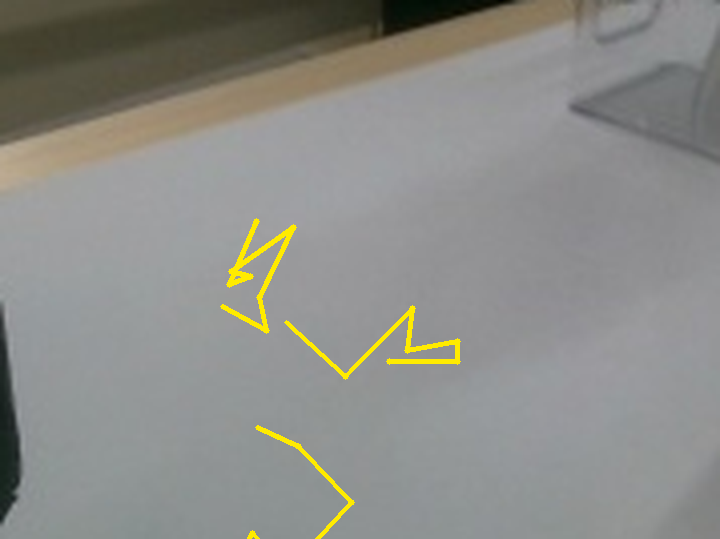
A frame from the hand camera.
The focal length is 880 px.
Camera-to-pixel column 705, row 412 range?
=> 25.5 centimeters
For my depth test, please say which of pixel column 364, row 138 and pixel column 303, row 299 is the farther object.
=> Pixel column 364, row 138
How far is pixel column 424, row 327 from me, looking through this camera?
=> 29.2 centimeters
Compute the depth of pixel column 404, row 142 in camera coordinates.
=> 41.4 centimeters
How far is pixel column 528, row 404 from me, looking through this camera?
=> 26.0 centimeters
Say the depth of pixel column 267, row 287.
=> 31.4 centimeters
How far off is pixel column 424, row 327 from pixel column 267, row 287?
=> 6.0 centimeters
